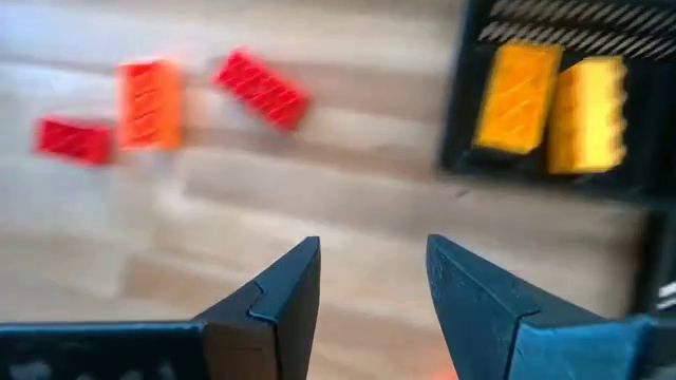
Would lifting the yellow block at [586, 114] straight up in the picture leave it on the left side of the image?
No

For the yellow block at [586, 114] to stay on its side of the gripper but get farther away, must it move right or left in the camera's view?
Right

